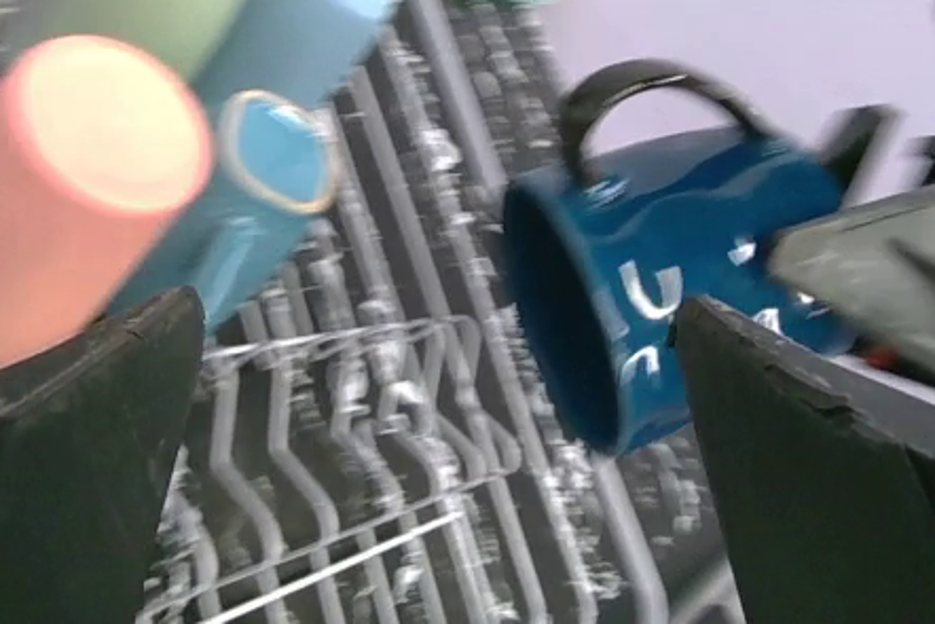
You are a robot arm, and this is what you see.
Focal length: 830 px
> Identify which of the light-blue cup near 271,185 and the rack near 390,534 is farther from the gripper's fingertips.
rack
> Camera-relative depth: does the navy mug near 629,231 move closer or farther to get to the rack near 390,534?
farther
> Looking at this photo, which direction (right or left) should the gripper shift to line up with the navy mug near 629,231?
right
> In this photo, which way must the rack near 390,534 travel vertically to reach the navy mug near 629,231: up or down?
up
